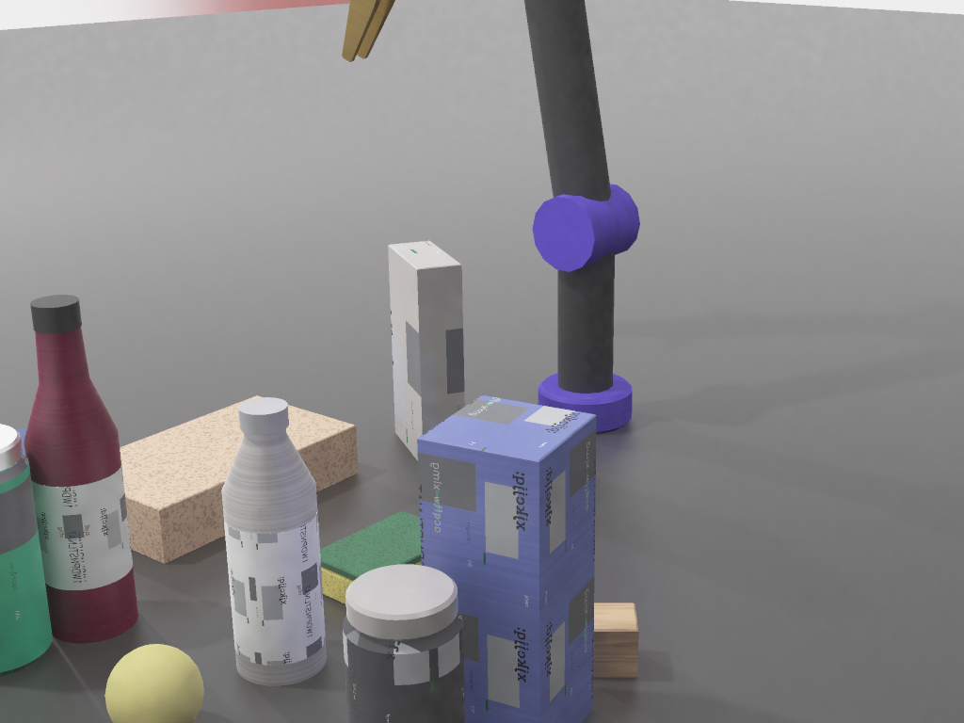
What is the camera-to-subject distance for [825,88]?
3.384 metres

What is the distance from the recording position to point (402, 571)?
0.726 m

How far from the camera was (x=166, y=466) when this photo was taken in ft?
3.563

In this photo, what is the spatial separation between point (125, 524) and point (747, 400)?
652mm

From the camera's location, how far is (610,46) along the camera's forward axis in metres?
4.355

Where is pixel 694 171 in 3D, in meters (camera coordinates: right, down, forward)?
(0.375, -0.335, 2.411)

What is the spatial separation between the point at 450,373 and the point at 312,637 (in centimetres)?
35.2

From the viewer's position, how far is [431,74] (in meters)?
3.753

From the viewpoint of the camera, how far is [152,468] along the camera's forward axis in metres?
1.083

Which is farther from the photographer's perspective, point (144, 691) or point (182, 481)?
point (182, 481)

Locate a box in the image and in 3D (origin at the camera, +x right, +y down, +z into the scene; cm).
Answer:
[516,553], at (1.8, 10.3, 73.4)

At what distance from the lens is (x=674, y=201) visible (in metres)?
2.182

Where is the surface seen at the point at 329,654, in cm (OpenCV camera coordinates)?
(-10.0, 19.3, 89.9)

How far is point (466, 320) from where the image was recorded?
1596mm

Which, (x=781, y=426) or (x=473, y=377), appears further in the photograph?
(x=473, y=377)

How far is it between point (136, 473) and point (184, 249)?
91.7 cm

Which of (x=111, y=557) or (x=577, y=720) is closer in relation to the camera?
(x=577, y=720)

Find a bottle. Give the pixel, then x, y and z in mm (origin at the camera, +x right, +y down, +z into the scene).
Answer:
[273,552], at (-128, 117, 835)

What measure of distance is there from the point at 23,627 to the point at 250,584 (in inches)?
6.23
